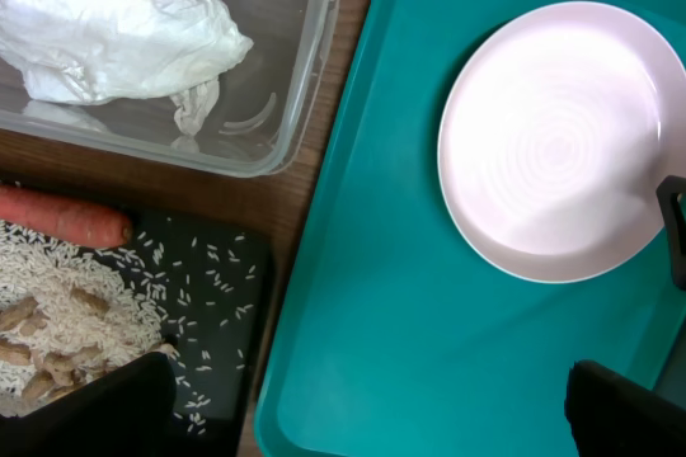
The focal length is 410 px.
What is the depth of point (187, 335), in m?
0.292
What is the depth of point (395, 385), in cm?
32.1
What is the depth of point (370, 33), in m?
0.257
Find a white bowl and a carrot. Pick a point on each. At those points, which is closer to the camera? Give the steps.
White bowl: at (569, 128), depth ≈ 29.1 cm
Carrot: at (81, 222), depth ≈ 24.4 cm
Depths: 24.4 < 29.1
Closer to the camera: carrot
